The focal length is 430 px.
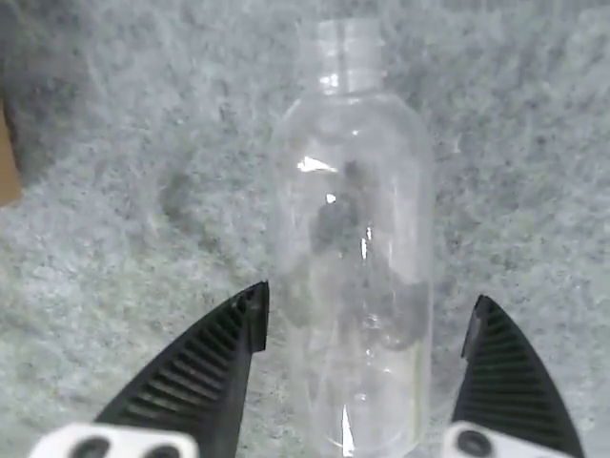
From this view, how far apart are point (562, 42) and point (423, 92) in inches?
1.51

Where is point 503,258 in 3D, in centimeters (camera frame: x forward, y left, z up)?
(13.8, -6.1, -0.9)

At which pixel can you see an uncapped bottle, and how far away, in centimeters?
[352,219], 12.1 centimeters

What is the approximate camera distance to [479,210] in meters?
0.133

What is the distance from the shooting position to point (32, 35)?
0.382ft

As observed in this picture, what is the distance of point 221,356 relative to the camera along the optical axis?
0.329 feet

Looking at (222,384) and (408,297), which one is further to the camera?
(408,297)

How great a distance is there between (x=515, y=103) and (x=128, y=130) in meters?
0.110

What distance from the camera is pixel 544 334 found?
0.149 meters

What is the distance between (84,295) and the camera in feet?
0.473

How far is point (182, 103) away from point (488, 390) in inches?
4.16

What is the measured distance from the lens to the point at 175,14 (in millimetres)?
114

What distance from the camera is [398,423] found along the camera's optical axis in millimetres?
148

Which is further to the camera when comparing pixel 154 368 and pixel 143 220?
pixel 143 220

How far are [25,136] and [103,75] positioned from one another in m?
0.031

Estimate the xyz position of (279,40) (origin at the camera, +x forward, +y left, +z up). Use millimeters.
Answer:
(116, 9, 51)

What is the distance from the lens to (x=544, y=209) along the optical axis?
0.133 metres
